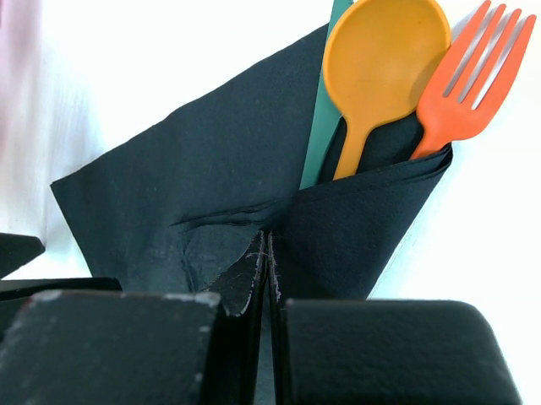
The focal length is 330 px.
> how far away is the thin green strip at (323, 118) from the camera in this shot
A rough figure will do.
Looks like 13 cm.
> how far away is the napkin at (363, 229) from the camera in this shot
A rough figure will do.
Looks like 12 cm.
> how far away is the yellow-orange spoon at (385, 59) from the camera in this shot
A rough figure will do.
Looks like 11 cm.
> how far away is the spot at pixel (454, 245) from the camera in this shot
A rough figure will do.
Looks like 12 cm.
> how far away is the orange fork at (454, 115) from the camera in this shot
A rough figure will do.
Looks like 11 cm.
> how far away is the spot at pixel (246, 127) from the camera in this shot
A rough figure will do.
Looks like 14 cm.
